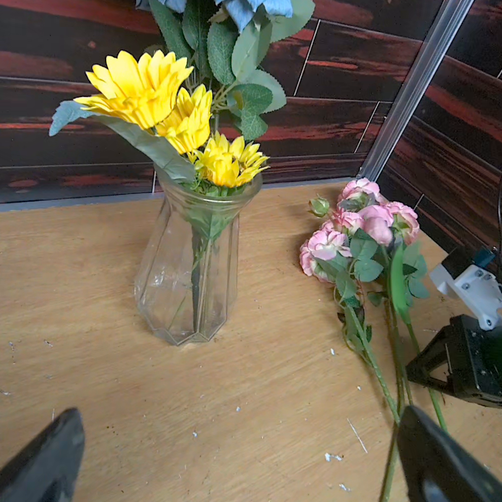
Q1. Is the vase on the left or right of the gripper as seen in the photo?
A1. Confirmed: left.

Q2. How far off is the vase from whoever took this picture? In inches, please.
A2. 12.0 inches.

